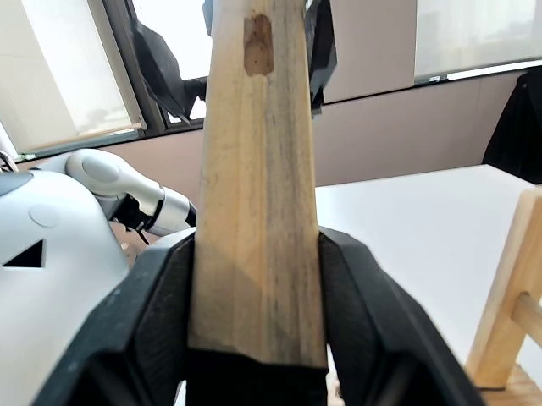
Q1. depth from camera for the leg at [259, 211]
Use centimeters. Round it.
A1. 9 cm

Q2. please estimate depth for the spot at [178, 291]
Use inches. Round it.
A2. 3 in

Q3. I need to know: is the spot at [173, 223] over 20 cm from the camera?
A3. yes

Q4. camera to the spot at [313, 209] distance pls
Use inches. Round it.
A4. 4 in

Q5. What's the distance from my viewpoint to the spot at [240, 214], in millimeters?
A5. 87 mm

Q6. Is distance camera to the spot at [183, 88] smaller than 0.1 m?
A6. no

